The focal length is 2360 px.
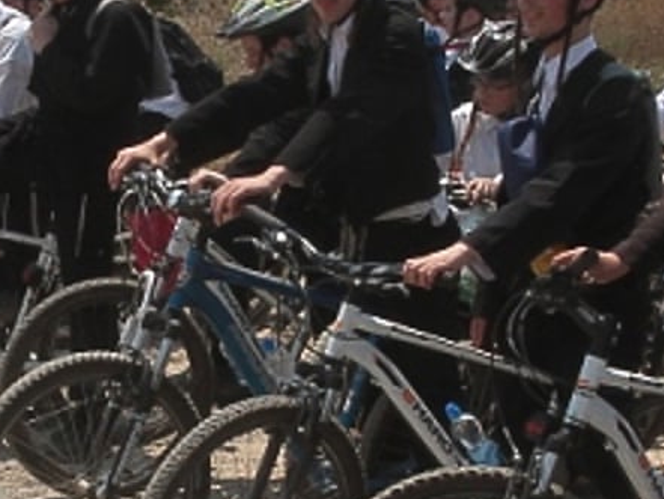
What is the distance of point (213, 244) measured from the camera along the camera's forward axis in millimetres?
7162

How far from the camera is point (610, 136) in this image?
5.86m

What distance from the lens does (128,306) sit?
7767 millimetres

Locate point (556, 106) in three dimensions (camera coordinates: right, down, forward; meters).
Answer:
(0.57, -0.36, 5.98)

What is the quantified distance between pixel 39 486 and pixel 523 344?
1.71m

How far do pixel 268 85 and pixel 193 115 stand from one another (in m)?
0.27

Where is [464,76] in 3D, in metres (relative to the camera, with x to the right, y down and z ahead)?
(0.53, -0.70, 9.56)

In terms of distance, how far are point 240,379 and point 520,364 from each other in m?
1.49

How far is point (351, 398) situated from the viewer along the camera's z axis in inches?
241

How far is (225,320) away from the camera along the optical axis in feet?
23.1

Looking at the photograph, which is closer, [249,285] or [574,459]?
[574,459]

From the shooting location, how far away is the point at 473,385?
6.71 m

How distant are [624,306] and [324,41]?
5.02ft

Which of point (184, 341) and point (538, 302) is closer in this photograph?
point (538, 302)

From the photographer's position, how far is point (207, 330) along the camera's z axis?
7.37m

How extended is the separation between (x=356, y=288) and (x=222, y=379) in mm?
2101

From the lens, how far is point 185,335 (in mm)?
7256

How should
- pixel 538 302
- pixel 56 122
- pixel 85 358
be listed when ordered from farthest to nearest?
pixel 56 122 > pixel 85 358 > pixel 538 302

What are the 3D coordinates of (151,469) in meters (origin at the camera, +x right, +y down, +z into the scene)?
(-0.52, 0.64, 6.84)

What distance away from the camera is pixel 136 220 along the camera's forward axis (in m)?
7.26

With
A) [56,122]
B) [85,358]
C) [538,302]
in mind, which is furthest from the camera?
[56,122]

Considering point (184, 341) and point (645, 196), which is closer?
point (645, 196)

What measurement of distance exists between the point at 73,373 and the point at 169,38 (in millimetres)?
3877
